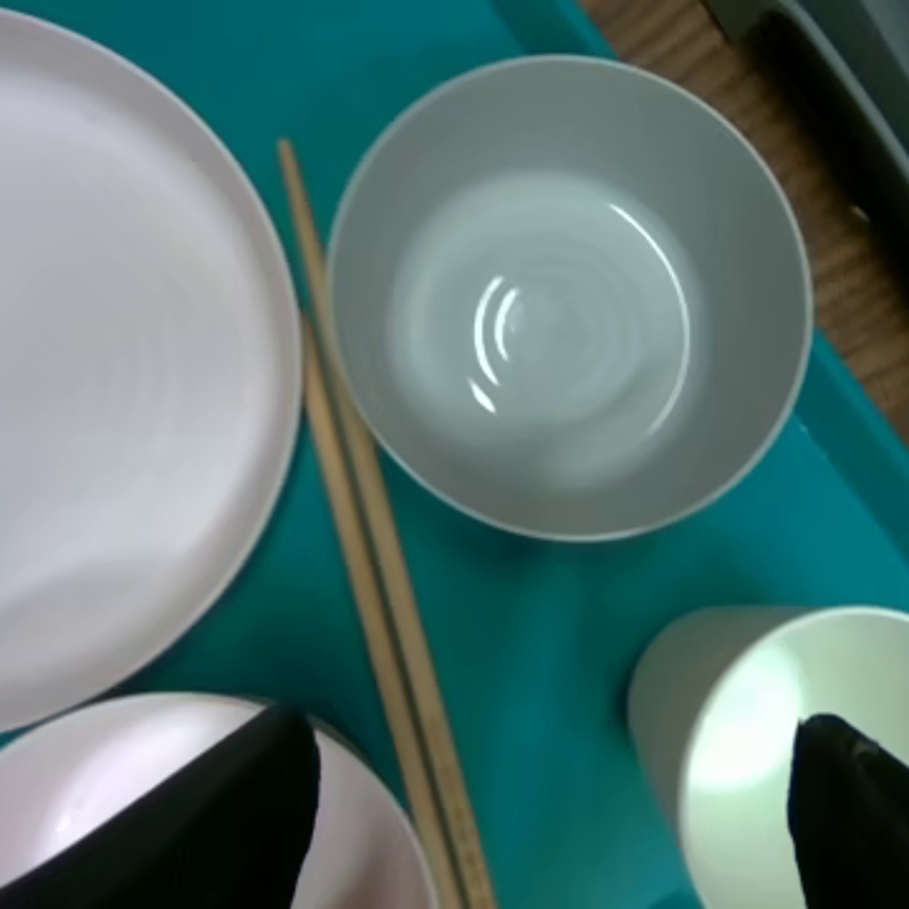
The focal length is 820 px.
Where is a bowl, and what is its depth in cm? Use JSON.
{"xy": [574, 291], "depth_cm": 23.9}
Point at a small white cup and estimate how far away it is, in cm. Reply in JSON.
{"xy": [905, 703], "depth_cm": 18.5}
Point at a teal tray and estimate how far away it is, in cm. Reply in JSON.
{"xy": [834, 531], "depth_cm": 25.5}
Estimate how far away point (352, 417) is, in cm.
22.8
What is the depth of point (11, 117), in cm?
21.5
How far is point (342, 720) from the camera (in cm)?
23.1
